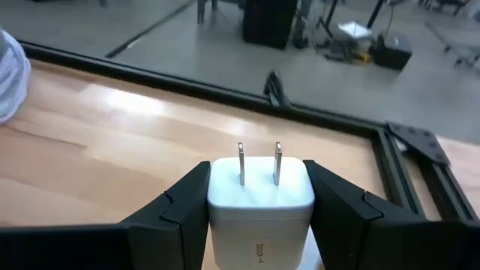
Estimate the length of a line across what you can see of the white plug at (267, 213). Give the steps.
Real span ~ 3.4 cm
Edge pixels: (209, 213), (311, 213)
Span in the image = 311 - 209 = 102 px
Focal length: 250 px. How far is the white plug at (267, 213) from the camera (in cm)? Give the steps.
Distance from the camera = focal length * real span / span in the image = 250 * 3.4 / 102 = 8.3 cm
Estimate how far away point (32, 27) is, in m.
2.289
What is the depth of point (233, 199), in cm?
8.1
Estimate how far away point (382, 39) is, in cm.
271.5
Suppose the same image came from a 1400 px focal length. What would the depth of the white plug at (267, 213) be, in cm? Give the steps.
Distance from the camera = focal length * real span / span in the image = 1400 * 3.4 / 102 = 46.7 cm
